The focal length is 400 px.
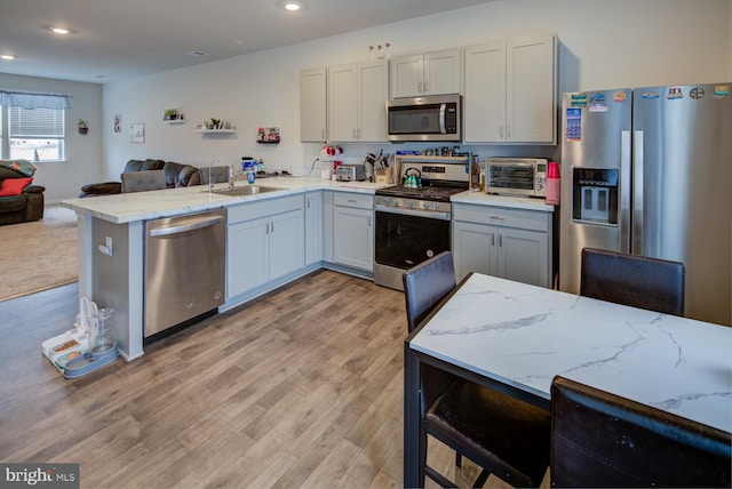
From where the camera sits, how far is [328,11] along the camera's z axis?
12.7ft

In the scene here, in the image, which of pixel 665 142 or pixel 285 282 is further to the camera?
pixel 285 282

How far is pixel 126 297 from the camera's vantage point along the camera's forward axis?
2547mm

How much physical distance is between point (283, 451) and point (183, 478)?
16.1 inches

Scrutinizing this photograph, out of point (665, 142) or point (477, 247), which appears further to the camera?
point (477, 247)

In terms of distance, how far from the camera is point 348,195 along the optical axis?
4.06 metres

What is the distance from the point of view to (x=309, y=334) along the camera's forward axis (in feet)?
9.75

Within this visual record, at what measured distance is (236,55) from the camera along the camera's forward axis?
5.62 meters

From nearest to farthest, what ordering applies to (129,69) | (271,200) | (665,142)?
(665,142) → (271,200) → (129,69)

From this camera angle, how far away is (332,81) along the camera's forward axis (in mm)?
4277

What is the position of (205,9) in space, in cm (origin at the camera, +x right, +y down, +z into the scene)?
(-155, -226, 388)

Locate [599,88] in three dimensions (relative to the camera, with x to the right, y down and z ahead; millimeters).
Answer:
(1854, -1237, 3197)

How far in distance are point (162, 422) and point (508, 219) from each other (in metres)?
2.64

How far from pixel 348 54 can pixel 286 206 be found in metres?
2.01

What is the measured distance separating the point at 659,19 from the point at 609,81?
49 centimetres

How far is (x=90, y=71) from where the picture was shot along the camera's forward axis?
7180 mm

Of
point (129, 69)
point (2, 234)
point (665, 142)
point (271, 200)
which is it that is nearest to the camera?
point (665, 142)

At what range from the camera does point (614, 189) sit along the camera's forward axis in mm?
2582

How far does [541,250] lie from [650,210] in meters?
0.74

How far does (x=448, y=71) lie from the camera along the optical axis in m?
3.54

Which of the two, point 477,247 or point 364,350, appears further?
point 477,247

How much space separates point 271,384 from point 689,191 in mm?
2708

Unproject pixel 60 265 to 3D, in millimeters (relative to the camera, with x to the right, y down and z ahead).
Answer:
(-3357, 232, 4426)
